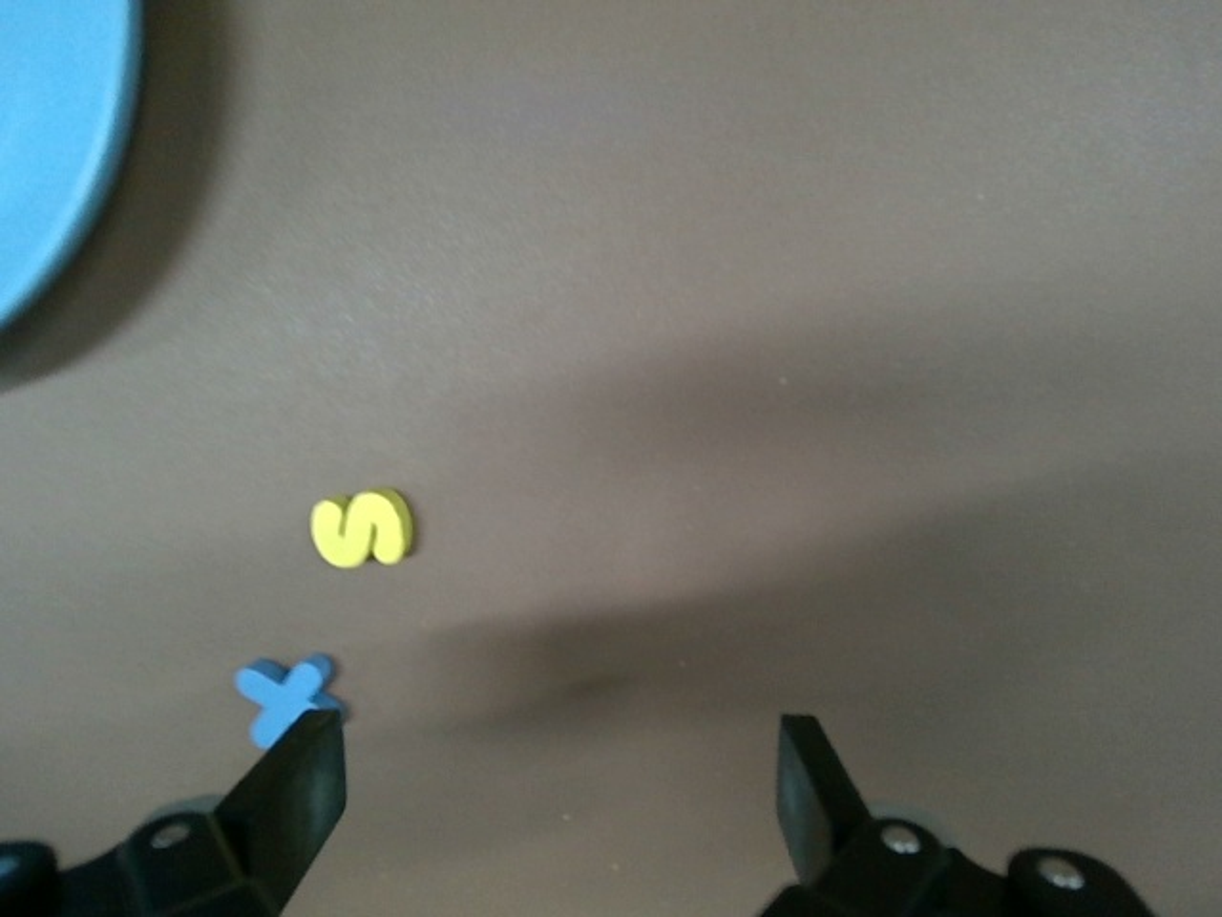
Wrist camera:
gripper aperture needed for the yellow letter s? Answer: Approx. 1.8 cm.
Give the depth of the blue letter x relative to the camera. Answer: Approx. 20.5 cm.
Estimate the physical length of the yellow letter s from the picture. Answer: Approx. 2.7 cm.
